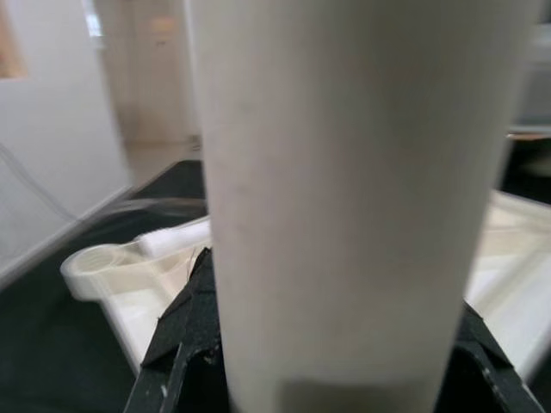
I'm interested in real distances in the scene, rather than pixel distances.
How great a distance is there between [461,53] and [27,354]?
352mm

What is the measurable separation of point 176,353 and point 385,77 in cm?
5.4

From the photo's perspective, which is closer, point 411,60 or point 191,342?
point 411,60

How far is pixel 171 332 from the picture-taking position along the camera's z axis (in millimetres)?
64

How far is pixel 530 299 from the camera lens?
296mm

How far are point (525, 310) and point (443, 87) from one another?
12.83 inches

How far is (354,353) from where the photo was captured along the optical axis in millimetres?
53

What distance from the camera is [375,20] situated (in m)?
0.037

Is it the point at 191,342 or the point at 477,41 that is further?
the point at 191,342

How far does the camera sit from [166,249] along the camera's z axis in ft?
1.164

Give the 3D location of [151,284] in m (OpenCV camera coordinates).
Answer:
(-0.118, 0.078, 0.325)

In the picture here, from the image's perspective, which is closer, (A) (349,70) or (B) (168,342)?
(A) (349,70)

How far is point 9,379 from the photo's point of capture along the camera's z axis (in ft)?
0.842

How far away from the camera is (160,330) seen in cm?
6.6

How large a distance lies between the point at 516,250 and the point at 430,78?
0.391 meters

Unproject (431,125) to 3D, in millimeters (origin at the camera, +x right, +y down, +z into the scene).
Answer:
(18, -9, 41)

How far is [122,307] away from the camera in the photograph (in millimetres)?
307

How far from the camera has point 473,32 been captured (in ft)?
0.124

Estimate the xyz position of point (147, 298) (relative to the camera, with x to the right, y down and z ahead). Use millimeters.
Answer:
(-118, 87, 312)

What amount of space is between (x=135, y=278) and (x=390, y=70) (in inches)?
13.20

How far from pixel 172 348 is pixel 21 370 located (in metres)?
0.289
